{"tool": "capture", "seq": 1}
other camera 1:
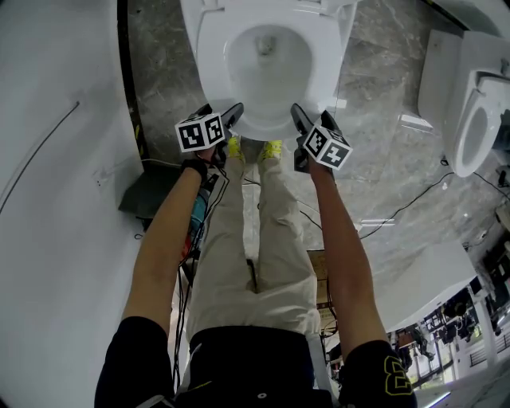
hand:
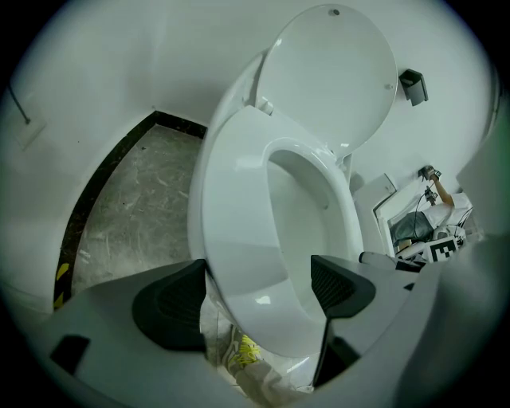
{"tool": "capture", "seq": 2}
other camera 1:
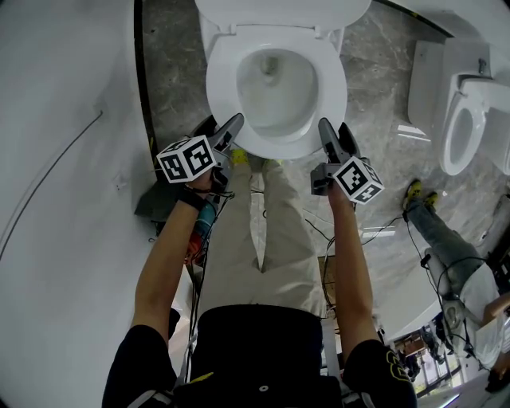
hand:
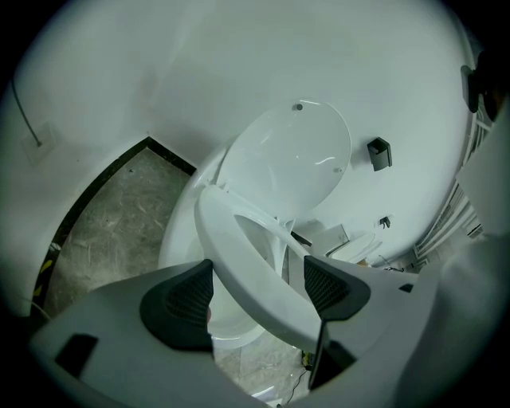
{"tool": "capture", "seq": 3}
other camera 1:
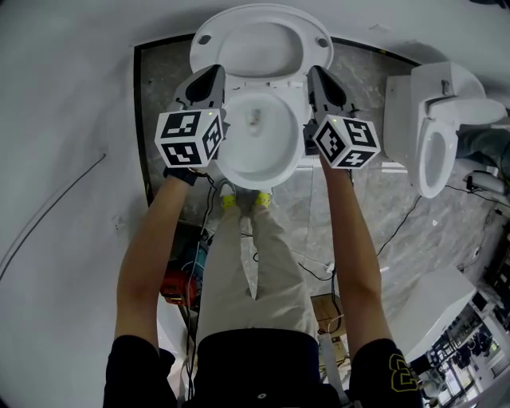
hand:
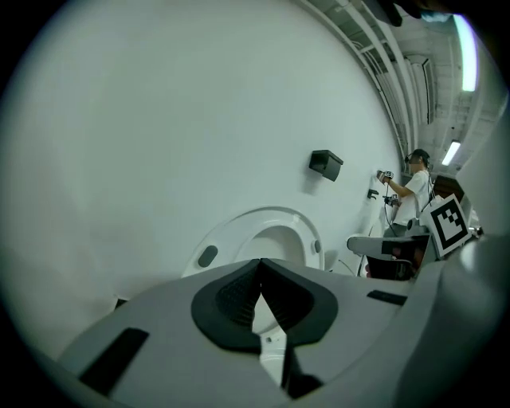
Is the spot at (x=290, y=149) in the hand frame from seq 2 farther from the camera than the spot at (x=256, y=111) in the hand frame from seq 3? no
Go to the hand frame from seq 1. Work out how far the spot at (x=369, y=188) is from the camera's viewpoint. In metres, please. approx. 0.721 m
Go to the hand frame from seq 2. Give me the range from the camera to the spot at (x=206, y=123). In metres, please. approx. 0.527 m
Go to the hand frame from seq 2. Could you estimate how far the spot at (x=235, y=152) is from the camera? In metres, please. approx. 0.297 m
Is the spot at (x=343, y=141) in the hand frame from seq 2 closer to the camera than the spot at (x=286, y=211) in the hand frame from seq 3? no
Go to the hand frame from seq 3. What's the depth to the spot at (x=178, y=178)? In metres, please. approx. 0.382 m
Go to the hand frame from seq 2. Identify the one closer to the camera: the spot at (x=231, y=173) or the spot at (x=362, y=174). the spot at (x=231, y=173)
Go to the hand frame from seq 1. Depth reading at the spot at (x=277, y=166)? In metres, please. approx. 0.325 m
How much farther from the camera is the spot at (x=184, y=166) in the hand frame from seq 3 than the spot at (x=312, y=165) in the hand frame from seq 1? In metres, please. 0.103 m
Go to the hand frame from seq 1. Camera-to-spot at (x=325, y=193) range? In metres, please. approx. 0.337 m
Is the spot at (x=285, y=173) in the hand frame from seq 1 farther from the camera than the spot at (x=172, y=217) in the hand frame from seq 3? no
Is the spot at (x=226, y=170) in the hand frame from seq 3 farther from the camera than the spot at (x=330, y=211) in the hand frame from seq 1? yes
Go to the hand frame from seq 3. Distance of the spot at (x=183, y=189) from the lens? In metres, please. approx. 0.399 m
